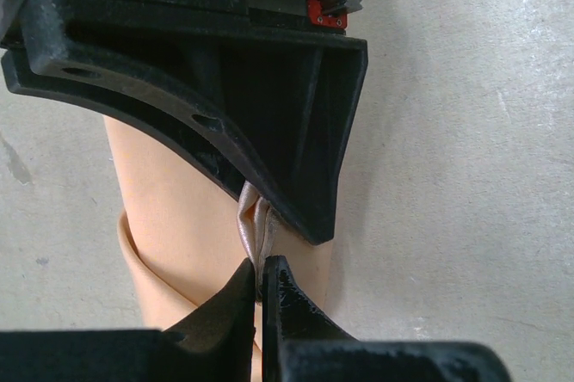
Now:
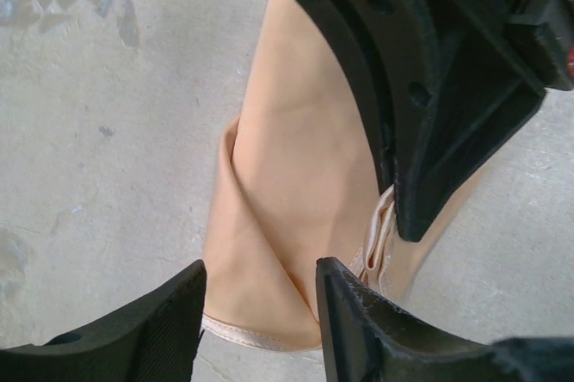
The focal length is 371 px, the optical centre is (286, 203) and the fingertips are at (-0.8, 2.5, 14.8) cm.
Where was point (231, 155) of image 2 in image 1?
[130, 234]
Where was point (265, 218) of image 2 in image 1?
[173, 277]
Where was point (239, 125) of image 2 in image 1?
[125, 207]
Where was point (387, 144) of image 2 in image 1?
[217, 169]
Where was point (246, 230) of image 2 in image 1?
[165, 296]
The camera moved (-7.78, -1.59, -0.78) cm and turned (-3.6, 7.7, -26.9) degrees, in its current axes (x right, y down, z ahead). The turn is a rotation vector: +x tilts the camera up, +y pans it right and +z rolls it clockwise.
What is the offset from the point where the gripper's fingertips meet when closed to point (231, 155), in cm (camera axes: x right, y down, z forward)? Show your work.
In image 1: (130, 234)
Lens distortion: small
Without the rotation = (130, 234) rotated by (3.6, -7.7, 26.9) degrees = (77, 121)
Shift in x = 77 − 231 = -154 px
Pixels from centre = 77 − 286 = -209 px
Depth = (focal length × move right − pixels from centre × move ahead) / shift = (371 × (-7.78) − (-209) × (-0.78)) / (-154) = (-2886.38 − 163.02) / (-154) = -3049.4 / (-154) = 19.8 cm
Right of the camera = (x − centre x) × depth / focal length = (231 − 286) × 19.8 / 371 = -2.9 cm
Down from the camera = (y − centre y) × depth / focal length = (155 − 203) × 19.8 / 371 = -2.6 cm
Offset = (right, down, depth) − fingertips = (-2.9, -2.6, 19.8) − (-0.8, 2.5, 14.8) = (-2.1, -5.1, 5.0) cm
Would closing now pinch that exact spot? no
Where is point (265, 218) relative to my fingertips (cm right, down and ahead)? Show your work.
In image 1: (173, 277)
Lens distortion: small
Without the rotation = (173, 277) rotated by (3.6, -7.7, 26.9) degrees = (101, 184)
Shift in x = 101 − 265 = -164 px
Pixels from centre = 101 − 286 = -185 px
Depth = (focal length × move right − pixels from centre × move ahead) / shift = (371 × (-7.78) − (-185) × (-0.78)) / (-164) = (-2886.38 − 144.3) / (-164) = -3030.68 / (-164) = 18.5 cm
Right of the camera = (x − centre x) × depth / focal length = (265 − 286) × 18.5 / 371 = -1.0 cm
Down from the camera = (y − centre y) × depth / focal length = (218 − 203) × 18.5 / 371 = 0.7 cm
Offset = (right, down, depth) − fingertips = (-1.0, 0.7, 18.5) − (-0.8, 2.5, 14.8) = (-0.2, -1.8, 3.7) cm
Would closing now pinch that exact spot? no
